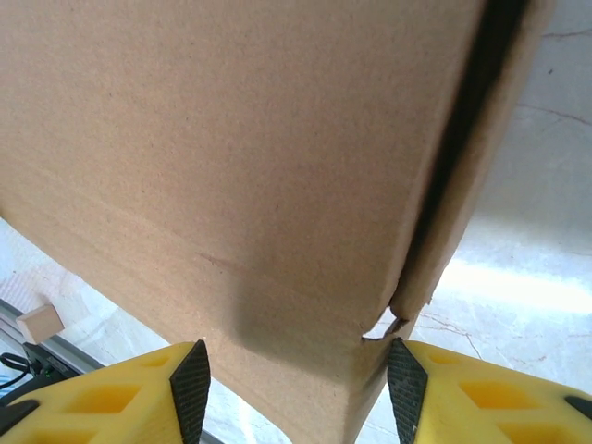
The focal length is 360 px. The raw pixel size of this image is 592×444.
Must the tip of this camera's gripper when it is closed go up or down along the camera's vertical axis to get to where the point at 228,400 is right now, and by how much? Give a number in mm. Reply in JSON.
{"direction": "down", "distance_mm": 86}

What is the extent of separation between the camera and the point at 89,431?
5.7 centimetres

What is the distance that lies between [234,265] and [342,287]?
0.035 meters

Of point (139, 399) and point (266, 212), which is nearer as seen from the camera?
point (139, 399)

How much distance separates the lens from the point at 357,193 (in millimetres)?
77

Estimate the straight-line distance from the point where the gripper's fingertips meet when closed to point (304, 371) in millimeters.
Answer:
17

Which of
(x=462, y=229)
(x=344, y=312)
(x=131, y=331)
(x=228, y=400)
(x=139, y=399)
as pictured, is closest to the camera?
(x=139, y=399)

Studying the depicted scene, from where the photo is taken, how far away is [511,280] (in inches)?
4.62

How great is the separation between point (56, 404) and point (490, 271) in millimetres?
122

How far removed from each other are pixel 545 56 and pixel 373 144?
0.061 metres

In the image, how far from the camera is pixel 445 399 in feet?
0.199

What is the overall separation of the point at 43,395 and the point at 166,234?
63mm

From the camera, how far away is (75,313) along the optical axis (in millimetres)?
357

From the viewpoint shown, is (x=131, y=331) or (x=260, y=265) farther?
(x=131, y=331)

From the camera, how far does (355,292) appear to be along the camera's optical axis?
86 millimetres

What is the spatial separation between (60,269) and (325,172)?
0.350 m

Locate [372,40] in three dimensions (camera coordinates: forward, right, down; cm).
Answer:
(6.5, 1.5, -3.3)

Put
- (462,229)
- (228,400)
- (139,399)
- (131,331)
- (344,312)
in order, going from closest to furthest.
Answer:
(139,399)
(344,312)
(462,229)
(228,400)
(131,331)

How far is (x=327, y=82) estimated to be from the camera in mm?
72

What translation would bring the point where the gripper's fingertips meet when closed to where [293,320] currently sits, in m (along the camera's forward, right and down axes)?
(0.008, -0.001, -0.008)

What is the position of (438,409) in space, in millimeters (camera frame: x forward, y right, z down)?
(61, 25, 31)

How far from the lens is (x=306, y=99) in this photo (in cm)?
7.6

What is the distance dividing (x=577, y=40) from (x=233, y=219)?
0.321 feet

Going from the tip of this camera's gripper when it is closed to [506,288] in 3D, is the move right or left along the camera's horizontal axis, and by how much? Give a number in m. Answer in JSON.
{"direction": "right", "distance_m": 0.069}

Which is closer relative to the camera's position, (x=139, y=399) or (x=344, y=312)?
(x=139, y=399)

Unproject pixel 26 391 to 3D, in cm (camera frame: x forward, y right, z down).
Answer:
(40.7, -30.0, 19.0)

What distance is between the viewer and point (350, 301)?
87mm
